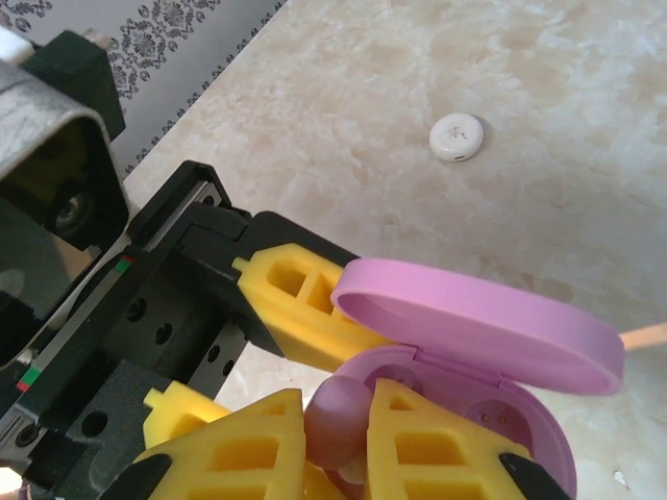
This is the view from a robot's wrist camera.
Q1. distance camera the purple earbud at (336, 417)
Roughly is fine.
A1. About 8 cm.

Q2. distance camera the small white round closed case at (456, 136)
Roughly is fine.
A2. About 38 cm.

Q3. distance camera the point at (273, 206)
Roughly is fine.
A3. About 45 cm.

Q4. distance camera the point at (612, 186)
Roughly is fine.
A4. About 33 cm.

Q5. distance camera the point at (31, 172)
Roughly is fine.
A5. About 6 cm.

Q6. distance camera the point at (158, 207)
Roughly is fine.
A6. About 13 cm.

